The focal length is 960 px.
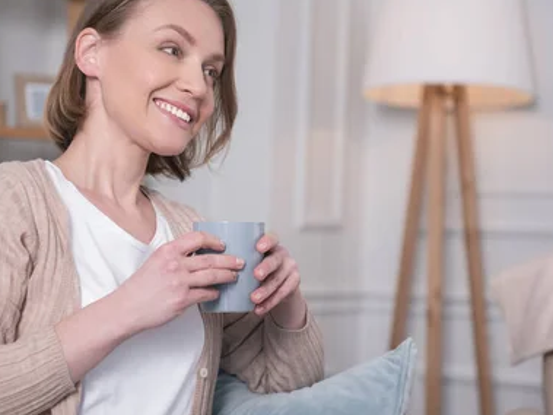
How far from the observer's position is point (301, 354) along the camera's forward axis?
1.46 meters

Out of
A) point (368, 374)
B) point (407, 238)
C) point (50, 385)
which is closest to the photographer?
point (50, 385)

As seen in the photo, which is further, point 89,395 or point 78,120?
point 78,120

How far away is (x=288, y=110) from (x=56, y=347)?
198 centimetres

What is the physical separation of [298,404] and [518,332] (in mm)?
836

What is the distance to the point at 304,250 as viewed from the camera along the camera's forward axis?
3065mm

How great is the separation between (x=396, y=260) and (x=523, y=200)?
18.8 inches

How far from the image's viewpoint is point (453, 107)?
305 centimetres

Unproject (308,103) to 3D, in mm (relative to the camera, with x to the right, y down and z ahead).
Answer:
(101, -330, 3035)

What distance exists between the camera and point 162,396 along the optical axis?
1.29m

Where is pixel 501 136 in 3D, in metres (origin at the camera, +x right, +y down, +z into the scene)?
(0.70, -0.22, 3.04)

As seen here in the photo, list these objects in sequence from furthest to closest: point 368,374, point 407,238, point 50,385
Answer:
point 407,238, point 368,374, point 50,385

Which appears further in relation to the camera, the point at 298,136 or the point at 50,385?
the point at 298,136

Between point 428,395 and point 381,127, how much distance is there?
94 cm

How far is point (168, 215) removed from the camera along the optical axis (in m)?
1.49

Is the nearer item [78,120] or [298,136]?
[78,120]

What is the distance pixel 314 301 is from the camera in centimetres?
310

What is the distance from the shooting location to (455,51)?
102 inches

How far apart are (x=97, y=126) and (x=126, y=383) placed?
0.38 m

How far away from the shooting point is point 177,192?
3.21 meters

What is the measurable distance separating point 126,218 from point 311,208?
1749mm

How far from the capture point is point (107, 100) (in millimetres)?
1367

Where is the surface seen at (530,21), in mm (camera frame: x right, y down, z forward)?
(780, -573, 2990)
